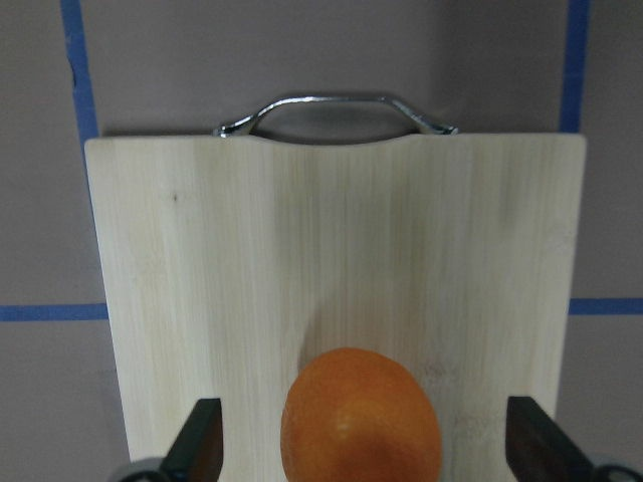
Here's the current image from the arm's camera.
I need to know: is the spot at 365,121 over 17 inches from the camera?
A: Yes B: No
B: No

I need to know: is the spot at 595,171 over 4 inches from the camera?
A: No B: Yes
B: Yes

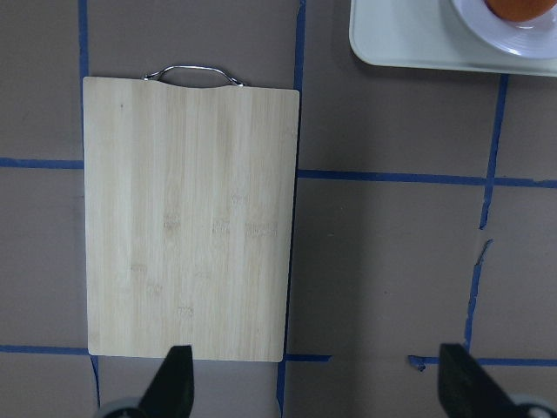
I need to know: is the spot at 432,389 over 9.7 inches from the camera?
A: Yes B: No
A: Yes

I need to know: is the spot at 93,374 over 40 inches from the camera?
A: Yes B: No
B: No

